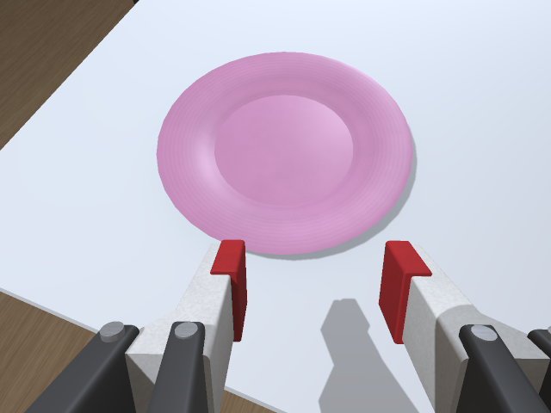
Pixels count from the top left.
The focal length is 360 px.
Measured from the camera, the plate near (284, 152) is 0.26m away.
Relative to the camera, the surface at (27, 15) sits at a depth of 1.64m.
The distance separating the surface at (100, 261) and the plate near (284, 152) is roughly 0.14m.
